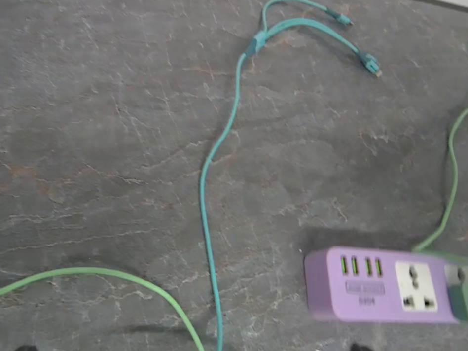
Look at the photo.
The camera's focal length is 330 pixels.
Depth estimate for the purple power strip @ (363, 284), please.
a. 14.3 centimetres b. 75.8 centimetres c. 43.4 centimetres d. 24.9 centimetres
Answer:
d
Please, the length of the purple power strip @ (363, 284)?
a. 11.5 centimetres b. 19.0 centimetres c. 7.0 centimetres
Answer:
a
